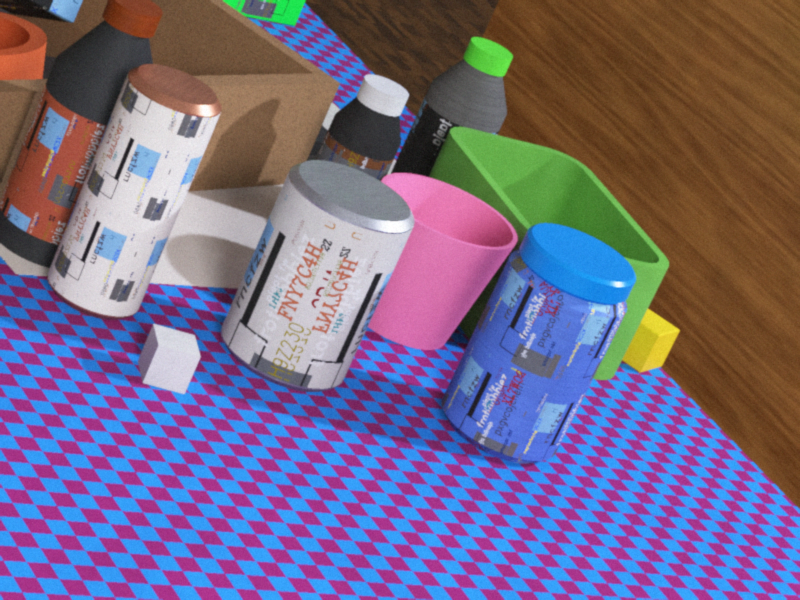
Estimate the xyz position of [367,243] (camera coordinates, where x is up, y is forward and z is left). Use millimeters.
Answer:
(30, 1436, 17)

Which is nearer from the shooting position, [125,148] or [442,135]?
[125,148]

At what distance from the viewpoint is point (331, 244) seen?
1433 mm

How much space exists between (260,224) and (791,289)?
19.78 inches

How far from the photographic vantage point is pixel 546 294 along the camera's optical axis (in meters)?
1.46

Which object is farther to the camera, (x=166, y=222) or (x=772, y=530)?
(x=772, y=530)

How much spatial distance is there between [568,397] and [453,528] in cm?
12.7

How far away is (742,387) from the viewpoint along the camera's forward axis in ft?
6.64

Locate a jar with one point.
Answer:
[538,344]

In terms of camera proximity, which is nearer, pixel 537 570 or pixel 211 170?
pixel 537 570

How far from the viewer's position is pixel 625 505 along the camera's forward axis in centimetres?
151.6

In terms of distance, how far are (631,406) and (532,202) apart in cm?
18.5

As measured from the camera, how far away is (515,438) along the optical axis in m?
1.49

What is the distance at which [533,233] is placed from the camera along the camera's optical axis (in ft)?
4.86

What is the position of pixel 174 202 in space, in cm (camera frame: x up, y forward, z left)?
(5.2, 143.1, 12.0)

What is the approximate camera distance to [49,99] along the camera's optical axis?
1457 mm

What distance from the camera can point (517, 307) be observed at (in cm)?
147.2

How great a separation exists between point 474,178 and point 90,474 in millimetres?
447
